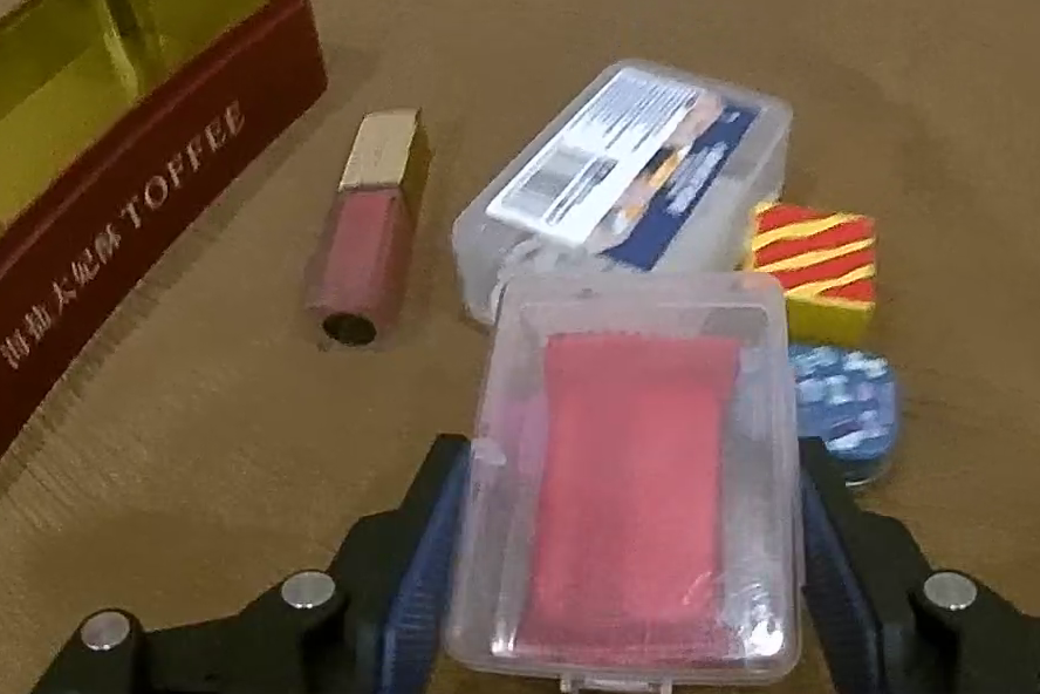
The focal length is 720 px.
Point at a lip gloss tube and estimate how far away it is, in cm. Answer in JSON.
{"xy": [365, 233], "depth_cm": 17.7}
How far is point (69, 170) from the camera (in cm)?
15.3
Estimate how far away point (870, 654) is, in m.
0.066
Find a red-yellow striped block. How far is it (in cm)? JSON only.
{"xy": [816, 269], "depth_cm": 15.4}
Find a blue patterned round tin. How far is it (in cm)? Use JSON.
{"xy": [846, 409], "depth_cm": 13.9}
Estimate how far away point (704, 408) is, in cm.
10.4
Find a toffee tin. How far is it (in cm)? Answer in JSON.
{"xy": [90, 245], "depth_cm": 16.6}
